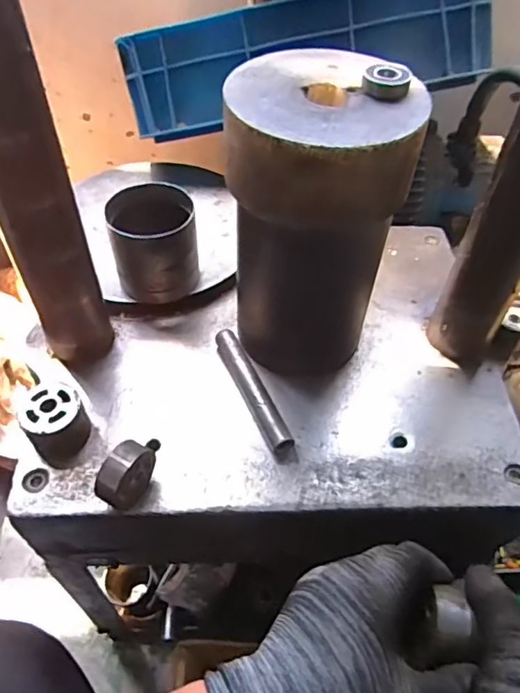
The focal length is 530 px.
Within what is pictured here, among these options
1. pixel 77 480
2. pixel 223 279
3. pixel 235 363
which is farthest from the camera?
pixel 223 279

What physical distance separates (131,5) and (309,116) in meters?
0.625

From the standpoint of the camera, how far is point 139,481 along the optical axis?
0.432 m

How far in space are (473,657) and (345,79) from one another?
15.61 inches

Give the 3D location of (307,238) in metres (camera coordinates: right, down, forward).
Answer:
(0.037, -0.083, 0.408)

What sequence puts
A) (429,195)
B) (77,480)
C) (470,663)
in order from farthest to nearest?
(429,195)
(77,480)
(470,663)

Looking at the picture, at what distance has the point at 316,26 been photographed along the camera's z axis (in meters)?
0.594

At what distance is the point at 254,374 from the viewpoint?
51.2cm

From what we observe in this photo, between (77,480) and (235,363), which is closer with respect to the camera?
(77,480)

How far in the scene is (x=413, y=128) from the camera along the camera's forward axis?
0.346 m

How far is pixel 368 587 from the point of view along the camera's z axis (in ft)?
1.037

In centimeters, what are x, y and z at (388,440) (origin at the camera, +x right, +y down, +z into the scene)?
(11.9, 8.7, 48.9)

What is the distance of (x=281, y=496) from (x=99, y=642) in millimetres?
486

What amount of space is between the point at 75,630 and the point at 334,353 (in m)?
0.581

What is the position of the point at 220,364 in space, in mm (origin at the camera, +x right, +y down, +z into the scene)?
(-41, 19, 538)

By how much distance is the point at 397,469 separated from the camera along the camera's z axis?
1.536ft

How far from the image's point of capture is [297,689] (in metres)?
0.301

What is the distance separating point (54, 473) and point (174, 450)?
10.3 cm

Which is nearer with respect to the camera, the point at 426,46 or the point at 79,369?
the point at 79,369

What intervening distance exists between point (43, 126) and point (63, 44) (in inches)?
22.68

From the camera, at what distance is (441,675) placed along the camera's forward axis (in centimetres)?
30.9

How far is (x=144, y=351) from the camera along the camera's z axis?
0.541m

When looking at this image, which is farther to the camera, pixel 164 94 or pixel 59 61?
pixel 59 61
